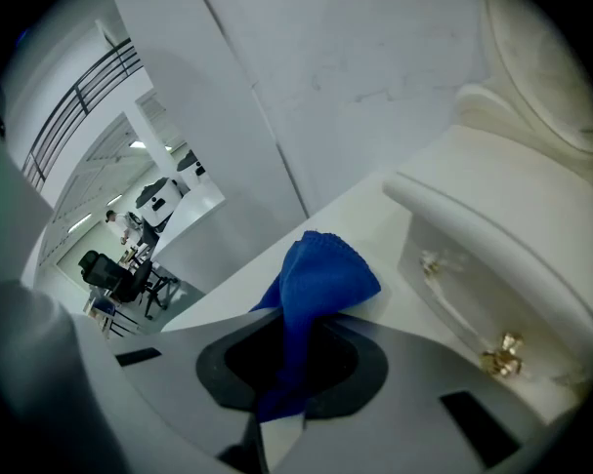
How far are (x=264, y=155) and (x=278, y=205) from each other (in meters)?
0.195

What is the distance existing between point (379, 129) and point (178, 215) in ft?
2.906

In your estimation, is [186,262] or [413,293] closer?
[413,293]

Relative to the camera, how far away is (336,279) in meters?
0.101

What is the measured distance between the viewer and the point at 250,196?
19.83 inches

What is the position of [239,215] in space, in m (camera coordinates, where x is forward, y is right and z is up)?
(0.515, -0.207, 0.081)

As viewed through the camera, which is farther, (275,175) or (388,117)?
(275,175)

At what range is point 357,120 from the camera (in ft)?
0.624

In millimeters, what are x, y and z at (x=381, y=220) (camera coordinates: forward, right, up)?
(162, 101, 19)

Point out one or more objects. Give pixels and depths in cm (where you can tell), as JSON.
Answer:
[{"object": "tabletop", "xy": [234, 293], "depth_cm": 16.7}, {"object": "gold knob", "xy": [507, 348]}, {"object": "cloth", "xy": [323, 277], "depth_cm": 10.2}]

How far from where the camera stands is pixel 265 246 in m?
0.634

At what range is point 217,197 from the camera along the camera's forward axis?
52.4cm

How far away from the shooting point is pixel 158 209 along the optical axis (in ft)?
4.429

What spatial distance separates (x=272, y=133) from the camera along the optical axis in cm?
43.2

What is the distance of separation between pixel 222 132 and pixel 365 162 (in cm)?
40.9

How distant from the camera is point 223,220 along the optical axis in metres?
0.493

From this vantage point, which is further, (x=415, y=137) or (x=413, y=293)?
(x=415, y=137)
